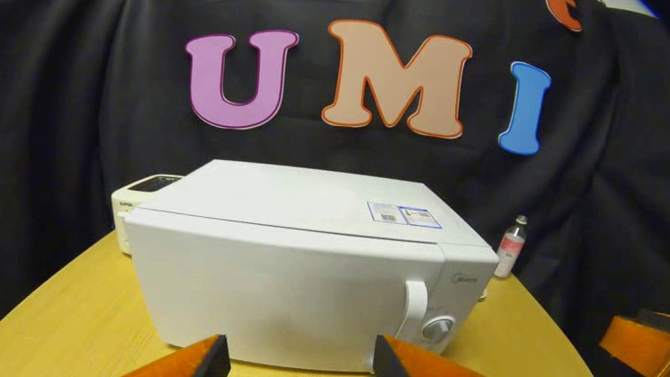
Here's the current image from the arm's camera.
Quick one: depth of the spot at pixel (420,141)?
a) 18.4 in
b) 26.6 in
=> b
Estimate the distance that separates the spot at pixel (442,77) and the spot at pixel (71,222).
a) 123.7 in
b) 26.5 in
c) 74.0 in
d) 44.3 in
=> d
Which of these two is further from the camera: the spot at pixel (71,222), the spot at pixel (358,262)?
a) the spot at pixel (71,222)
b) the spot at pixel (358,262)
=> a
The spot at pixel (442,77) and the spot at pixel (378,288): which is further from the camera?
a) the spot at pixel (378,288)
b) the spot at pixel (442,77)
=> b
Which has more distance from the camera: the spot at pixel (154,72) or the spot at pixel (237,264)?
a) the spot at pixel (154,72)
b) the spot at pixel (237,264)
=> a
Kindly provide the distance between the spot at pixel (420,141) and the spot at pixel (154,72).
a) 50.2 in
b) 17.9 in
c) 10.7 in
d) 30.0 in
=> d
